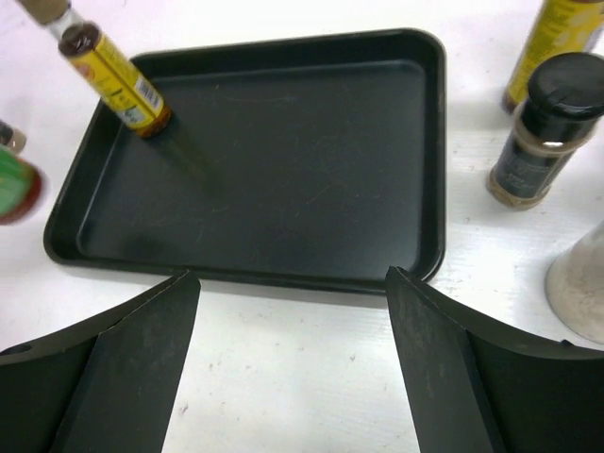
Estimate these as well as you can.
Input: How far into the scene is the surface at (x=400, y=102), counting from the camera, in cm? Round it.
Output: 32 cm.
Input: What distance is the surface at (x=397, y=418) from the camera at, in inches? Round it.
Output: 9 in.
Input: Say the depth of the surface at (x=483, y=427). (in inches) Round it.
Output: 3 in.
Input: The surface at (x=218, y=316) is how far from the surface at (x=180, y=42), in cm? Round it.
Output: 33 cm.
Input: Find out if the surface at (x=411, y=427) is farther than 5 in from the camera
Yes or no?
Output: Yes.
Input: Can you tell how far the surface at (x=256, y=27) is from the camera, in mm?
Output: 408 mm.
